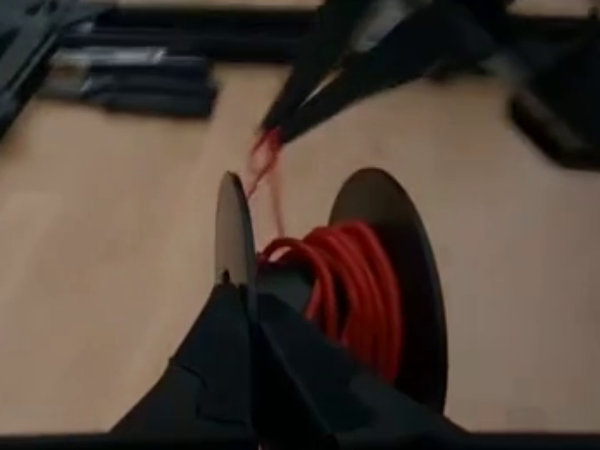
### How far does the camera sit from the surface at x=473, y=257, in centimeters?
Roughly 36.5 centimeters.

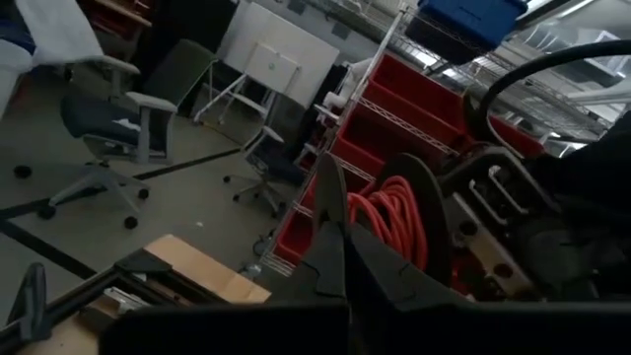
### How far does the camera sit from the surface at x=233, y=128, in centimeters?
Roughly 469.1 centimeters.

